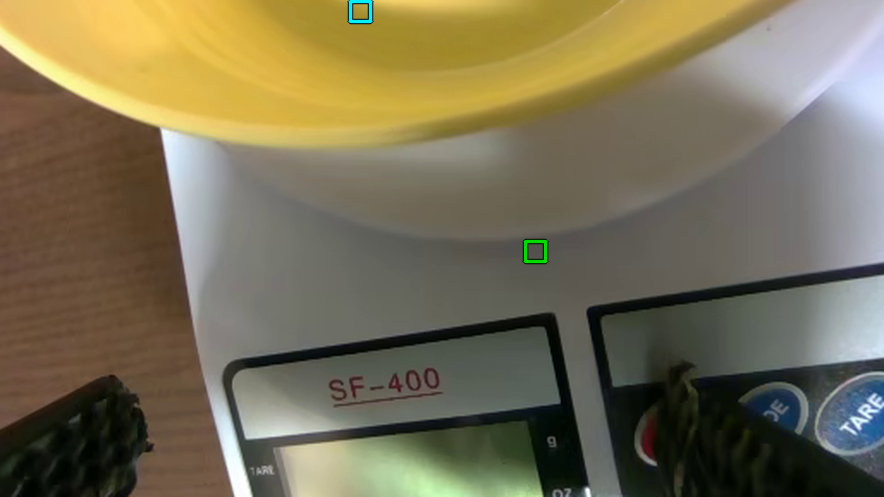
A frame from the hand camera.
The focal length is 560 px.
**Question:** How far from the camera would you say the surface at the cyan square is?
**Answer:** about 4 inches

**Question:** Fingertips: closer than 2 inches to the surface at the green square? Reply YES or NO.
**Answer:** YES

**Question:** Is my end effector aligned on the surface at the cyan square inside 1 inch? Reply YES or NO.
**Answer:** NO

